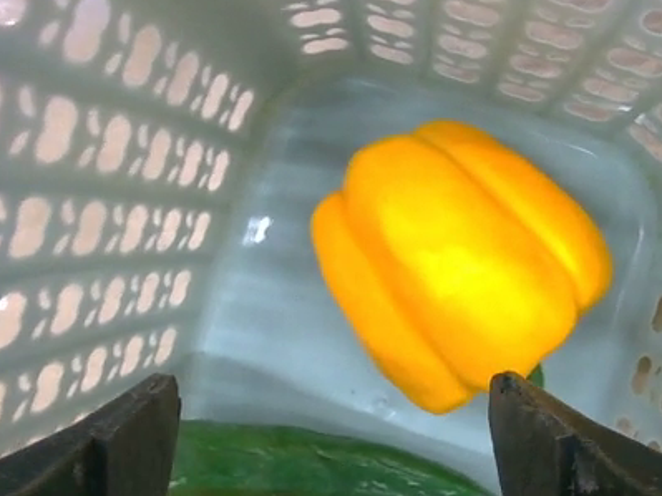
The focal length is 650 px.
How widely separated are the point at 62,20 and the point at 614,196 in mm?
186

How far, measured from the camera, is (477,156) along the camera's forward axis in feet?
0.65

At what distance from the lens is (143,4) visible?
0.487 ft

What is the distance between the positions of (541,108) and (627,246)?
0.06 metres

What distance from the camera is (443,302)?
0.19 metres

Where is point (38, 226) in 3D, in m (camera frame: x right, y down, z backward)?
(-0.065, -0.005, -0.146)

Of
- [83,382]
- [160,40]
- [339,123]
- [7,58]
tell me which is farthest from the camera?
[339,123]

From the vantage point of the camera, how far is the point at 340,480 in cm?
22.9

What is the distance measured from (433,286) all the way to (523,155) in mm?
79

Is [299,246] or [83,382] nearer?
[83,382]

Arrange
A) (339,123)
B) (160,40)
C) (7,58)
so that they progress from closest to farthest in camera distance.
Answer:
(7,58), (160,40), (339,123)

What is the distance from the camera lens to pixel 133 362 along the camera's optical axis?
0.21 metres

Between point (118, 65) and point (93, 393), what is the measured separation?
95mm

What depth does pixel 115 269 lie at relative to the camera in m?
0.18

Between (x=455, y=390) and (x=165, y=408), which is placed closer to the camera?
(x=165, y=408)

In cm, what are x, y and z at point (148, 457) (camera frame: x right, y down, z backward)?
(-3.5, 4.0, -12.3)

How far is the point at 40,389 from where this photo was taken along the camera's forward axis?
16.5 centimetres

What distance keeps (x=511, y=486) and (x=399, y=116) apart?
150 mm

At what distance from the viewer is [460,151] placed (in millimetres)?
199

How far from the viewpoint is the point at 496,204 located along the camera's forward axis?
7.42 inches

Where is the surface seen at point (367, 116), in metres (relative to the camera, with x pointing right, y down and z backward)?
(0.013, -0.047, -0.245)

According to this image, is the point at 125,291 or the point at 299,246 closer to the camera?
the point at 125,291

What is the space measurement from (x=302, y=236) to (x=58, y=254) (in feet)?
0.35
